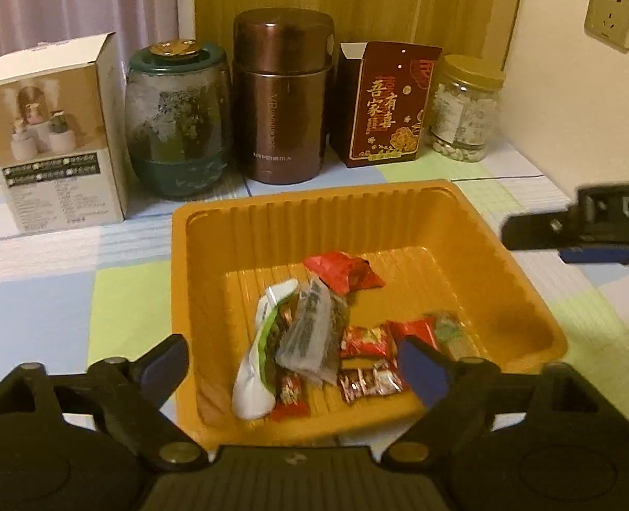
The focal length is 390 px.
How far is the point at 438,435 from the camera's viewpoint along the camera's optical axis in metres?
0.068

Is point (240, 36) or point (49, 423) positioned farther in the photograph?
point (240, 36)

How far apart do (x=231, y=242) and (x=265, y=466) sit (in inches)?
11.64

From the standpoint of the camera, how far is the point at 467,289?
13.64 inches

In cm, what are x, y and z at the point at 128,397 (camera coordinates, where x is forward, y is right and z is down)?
(7.7, -4.1, 3.2)

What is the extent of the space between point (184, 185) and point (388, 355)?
27.6 cm

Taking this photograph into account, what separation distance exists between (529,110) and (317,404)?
0.576 metres

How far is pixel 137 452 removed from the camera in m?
0.060

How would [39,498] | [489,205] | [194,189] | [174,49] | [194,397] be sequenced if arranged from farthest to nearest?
[489,205], [194,189], [174,49], [194,397], [39,498]

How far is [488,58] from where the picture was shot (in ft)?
1.810

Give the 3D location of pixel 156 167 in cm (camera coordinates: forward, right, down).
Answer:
(38.7, -16.8, -9.3)

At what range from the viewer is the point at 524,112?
0.566m

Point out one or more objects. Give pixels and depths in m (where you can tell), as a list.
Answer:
- green-and-white packet (263, 354): 0.261 m
- red gift box (386, 105): 0.448 m
- orange plastic tray (504, 254)
- green-lidded glass jar (176, 120)
- brown canister (284, 97): 0.393 m
- red candy packet (342, 271): 0.324 m

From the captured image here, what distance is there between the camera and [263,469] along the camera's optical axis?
5.7 cm

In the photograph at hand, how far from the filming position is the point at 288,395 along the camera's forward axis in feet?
0.848

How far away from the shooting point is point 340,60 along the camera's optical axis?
440 millimetres

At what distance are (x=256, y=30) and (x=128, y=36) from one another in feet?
3.130
